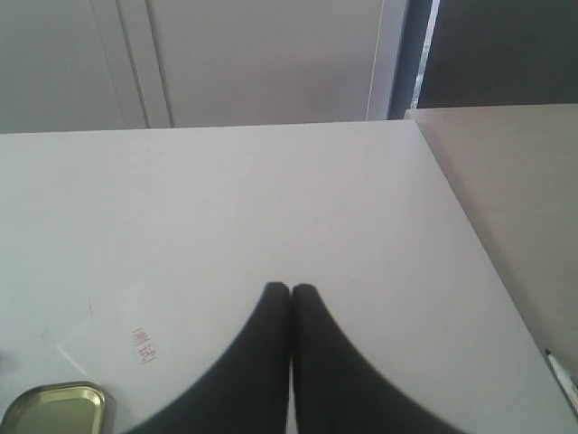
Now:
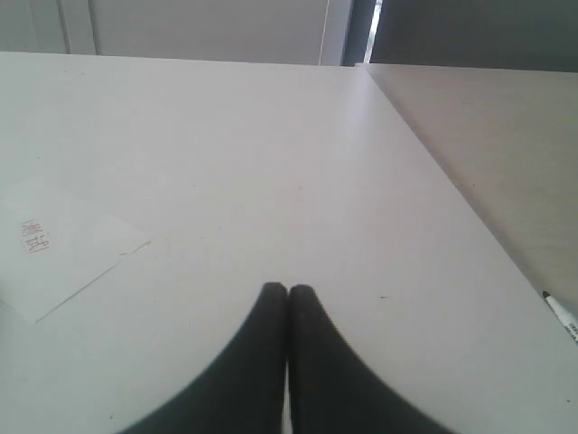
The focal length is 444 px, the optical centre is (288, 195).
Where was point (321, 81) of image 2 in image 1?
[371, 143]
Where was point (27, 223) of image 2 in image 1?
[137, 332]
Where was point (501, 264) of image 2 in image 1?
[537, 366]
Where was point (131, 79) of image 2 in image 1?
[200, 155]
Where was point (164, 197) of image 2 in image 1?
[240, 298]
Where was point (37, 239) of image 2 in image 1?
[146, 348]
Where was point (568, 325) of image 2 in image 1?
out of view
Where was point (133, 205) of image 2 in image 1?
[215, 308]
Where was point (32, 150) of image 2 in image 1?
[130, 250]
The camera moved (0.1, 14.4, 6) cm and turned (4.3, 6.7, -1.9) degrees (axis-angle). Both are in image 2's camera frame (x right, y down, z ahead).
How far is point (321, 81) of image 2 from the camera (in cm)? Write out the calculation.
In image 1: (371, 143)
Lens distortion: small
Without the rotation = (371, 143) rotated by (-4.3, -6.7, 1.9) degrees = (319, 179)
Shift in y = 179 - 81 = 98 px
Pixels from centre = 179 - 195 = -16 px
Depth = (focal length × move down - pixels from centre × move ahead) / shift = (444 × 14.4 - (-16) × 6) / 98 = (6393.6 - (-96)) / 98 = 6489.6 / 98 = 66.2 cm
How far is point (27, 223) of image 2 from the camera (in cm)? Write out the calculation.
In image 1: (137, 332)
Lens distortion: small
Without the rotation = (137, 332) rotated by (-4.3, -6.7, 1.9) degrees = (66, 371)
Shift in y = 371 - 223 = 148 px
Pixels from centre = 371 - 195 = 176 px
Depth = (focal length × move down - pixels from centre × move ahead) / shift = (444 × 14.4 - 176 × 6) / 148 = (6393.6 - 1056) / 148 = 5337.6 / 148 = 36.1 cm
